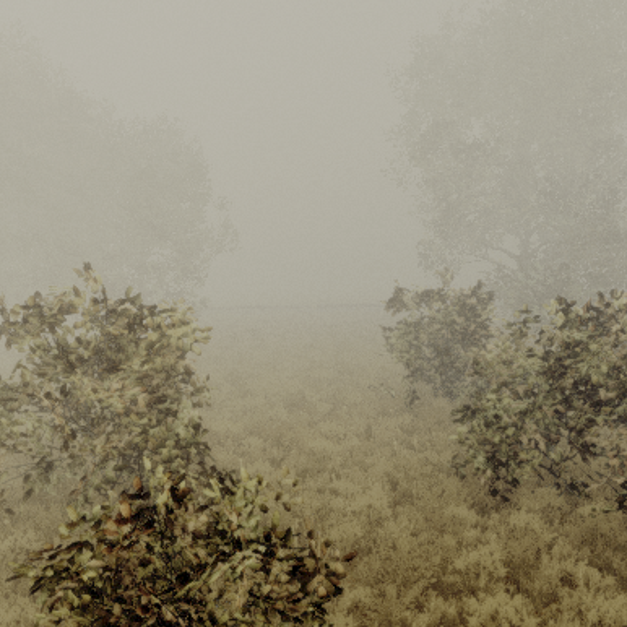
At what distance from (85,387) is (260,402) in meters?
7.91

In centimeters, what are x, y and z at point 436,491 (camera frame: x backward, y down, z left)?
(-777, 264, -177)

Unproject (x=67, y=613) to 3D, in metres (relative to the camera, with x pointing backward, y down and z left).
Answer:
(-2.65, 1.62, 1.34)

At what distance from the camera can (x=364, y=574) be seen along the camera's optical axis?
6307mm

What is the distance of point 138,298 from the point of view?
6.49 metres

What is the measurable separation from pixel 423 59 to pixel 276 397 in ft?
70.4

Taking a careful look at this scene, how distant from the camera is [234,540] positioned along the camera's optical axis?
2.91 meters

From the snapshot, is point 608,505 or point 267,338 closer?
point 608,505

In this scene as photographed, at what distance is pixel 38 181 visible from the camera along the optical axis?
27877 millimetres

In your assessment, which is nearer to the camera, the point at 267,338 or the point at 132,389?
the point at 132,389

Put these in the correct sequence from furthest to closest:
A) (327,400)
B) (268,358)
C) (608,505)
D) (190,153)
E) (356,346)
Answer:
(190,153) → (356,346) → (268,358) → (327,400) → (608,505)

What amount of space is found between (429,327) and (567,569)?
7.14 metres

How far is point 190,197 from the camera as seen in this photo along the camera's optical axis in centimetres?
2895

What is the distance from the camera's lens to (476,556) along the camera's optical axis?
6.18 meters

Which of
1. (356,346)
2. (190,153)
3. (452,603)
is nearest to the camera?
(452,603)

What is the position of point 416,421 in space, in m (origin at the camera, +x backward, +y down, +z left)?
(-11.93, 2.47, -2.28)

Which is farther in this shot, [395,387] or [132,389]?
[395,387]

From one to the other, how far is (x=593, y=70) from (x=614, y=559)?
25127 mm

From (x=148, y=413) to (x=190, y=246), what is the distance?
889 inches

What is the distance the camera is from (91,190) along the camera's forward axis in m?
28.7

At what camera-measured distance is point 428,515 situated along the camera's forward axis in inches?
285

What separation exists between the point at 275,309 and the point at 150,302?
16.1 m

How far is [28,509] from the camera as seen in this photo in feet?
24.0
